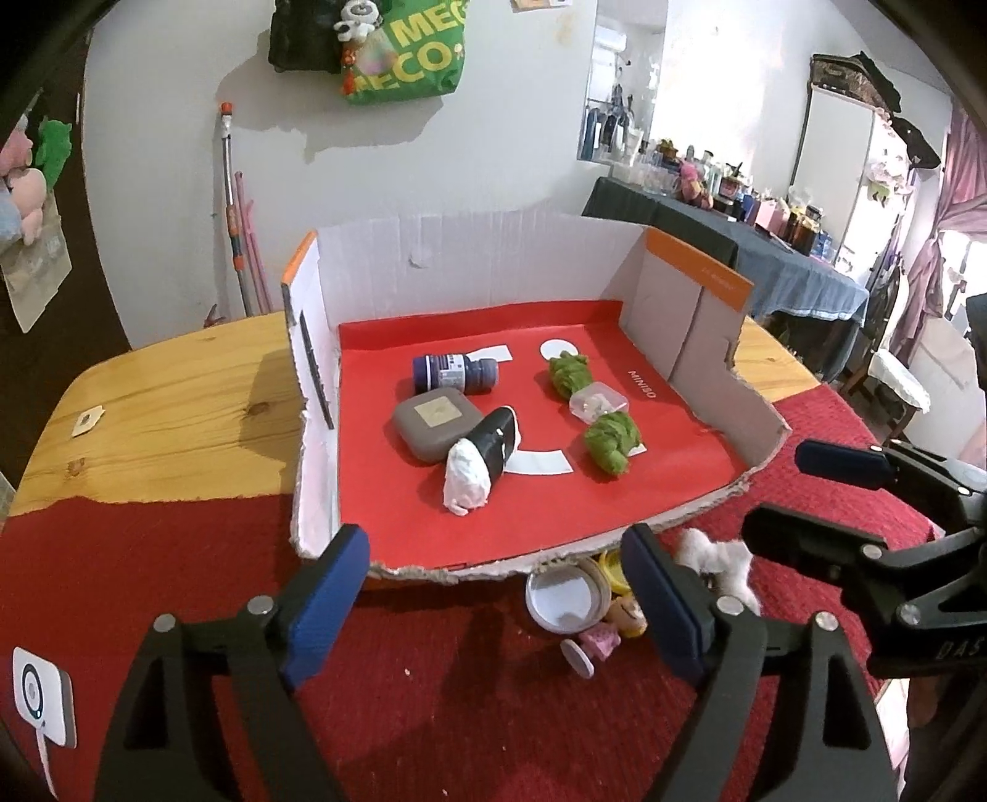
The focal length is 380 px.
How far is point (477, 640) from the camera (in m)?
0.153
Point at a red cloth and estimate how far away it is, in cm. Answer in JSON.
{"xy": [432, 679], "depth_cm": 13.8}
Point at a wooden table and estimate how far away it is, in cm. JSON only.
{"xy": [173, 401], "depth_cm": 25.0}
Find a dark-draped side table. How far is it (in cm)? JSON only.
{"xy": [741, 241], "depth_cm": 71.8}
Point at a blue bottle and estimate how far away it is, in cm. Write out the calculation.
Position in the image: (454, 374)
Edge pixels: (412, 374), (498, 373)
Span in pixels = sqrt((498 - 412)^2 + (374 - 373)^2) = 86 px
Physical span ≈ 5.8 cm
Depth = focal length * physical span / span in pixels = 380 * 5.8 / 86 = 25.6 cm
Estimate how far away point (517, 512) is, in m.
0.197
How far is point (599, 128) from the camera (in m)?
1.006
